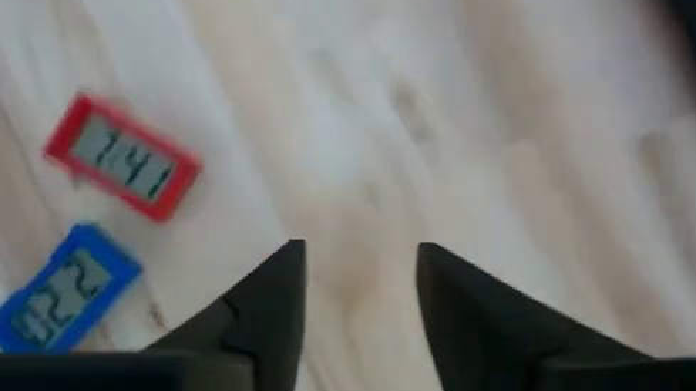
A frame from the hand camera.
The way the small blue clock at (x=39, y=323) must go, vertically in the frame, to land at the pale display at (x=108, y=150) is up.
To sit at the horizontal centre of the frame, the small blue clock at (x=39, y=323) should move right.
